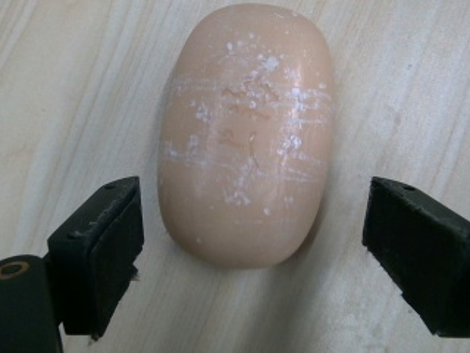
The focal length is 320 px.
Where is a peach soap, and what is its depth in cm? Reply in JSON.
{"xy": [246, 133], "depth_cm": 9.8}
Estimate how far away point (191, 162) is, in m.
0.100
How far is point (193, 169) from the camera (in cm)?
10.0
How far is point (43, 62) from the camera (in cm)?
13.4
